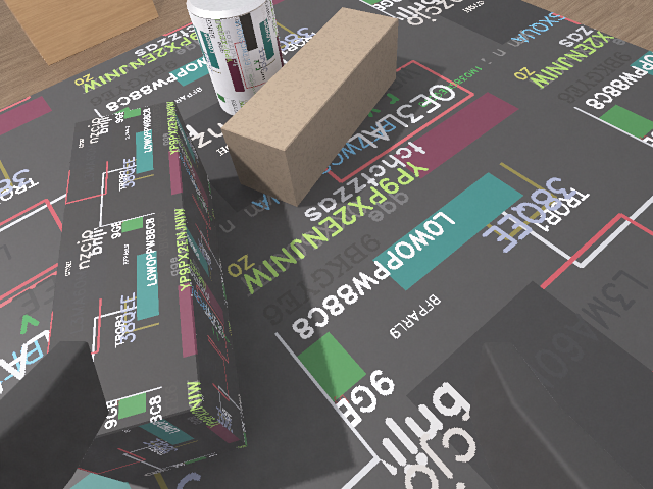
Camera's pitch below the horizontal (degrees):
55
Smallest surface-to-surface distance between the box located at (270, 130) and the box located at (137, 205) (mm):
27
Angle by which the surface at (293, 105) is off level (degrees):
0
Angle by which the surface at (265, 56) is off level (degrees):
90
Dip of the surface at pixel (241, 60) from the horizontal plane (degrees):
90
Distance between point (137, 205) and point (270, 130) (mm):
117
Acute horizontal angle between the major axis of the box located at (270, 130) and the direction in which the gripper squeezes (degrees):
60
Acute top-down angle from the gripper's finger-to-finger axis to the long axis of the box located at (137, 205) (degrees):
75
